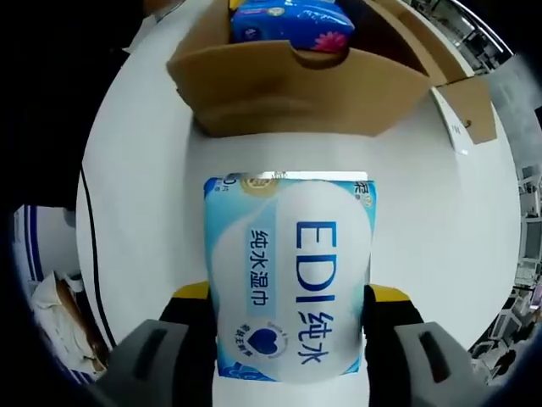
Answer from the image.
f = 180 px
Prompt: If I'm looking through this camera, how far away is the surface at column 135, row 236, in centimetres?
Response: 22 cm

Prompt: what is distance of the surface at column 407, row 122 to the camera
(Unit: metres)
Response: 0.32 m

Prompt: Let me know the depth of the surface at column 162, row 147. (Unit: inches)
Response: 10 in

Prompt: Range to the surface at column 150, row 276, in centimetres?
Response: 21 cm

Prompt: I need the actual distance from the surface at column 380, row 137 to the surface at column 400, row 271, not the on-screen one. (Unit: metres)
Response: 0.26 m

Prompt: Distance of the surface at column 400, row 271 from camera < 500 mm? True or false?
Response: true

